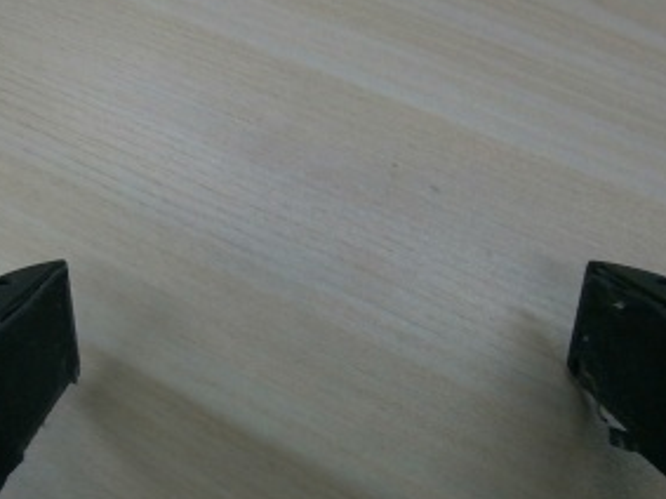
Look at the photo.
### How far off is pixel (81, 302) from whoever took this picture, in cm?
10.2 cm.

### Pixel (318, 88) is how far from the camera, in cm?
12.5 cm.

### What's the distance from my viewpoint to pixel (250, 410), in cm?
9.8 cm.

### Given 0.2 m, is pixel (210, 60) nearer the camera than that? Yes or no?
Yes.

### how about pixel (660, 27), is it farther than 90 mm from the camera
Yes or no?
Yes.

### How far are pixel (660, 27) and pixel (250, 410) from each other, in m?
0.139 m.

